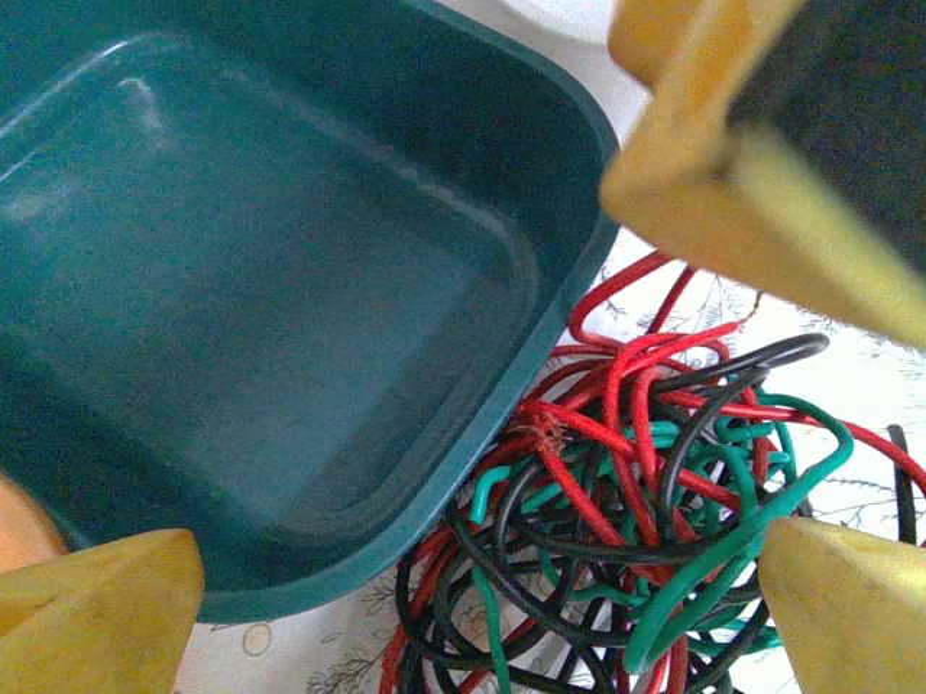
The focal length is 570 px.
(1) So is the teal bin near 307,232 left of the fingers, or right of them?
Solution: Confirmed: left.
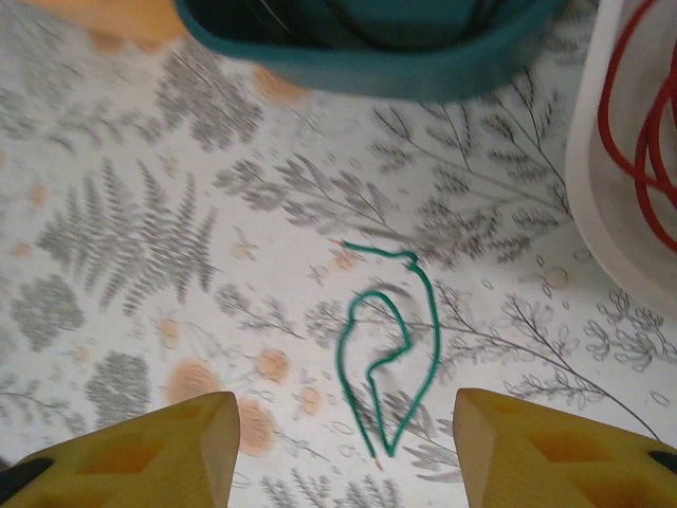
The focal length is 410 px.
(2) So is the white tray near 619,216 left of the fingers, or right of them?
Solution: Confirmed: right.
